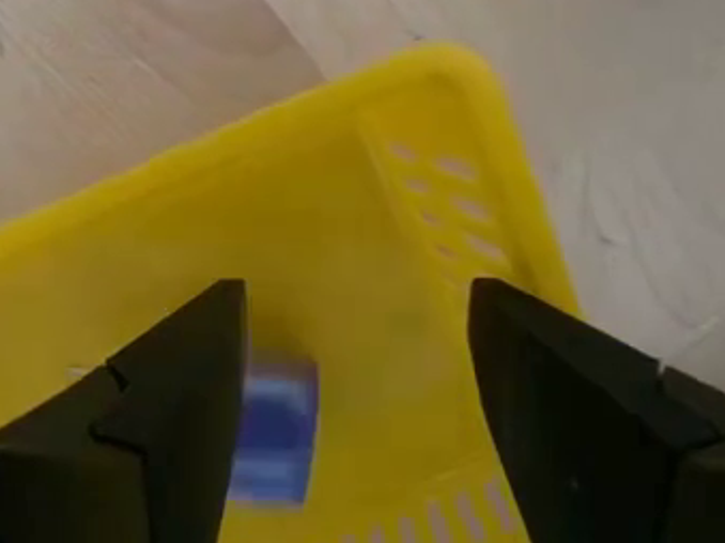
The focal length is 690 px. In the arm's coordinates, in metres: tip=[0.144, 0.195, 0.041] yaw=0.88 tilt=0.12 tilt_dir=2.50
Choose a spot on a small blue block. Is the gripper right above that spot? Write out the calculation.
Small blue block: pixel (276, 426)
Spot straight below the gripper: (338, 213)
Error right in the picture ≈ -0.013 m
Error up in the picture ≈ -0.031 m
Picture right, in the arm's axes = (cos(yaw), sin(yaw)) = (cos(0.88), sin(0.88)) = (0.637, 0.771)
Picture up, in the arm's axes = (-sin(yaw), cos(yaw)) = (-0.771, 0.637)
Move = error right × picture right + error up × picture up = -0.013 × (0.637, 0.771) + (-0.031) × (-0.771, 0.637) = (0.016, -0.030) m
Target = tip + move = (0.144, 0.195) + (0.016, -0.030) = (0.160, 0.165) m
Distance to move = √(0.016² + (-0.030)²) = 0.034 m
Lined up (within 0.02 m)? 0.034 ≥ 0.02, so no
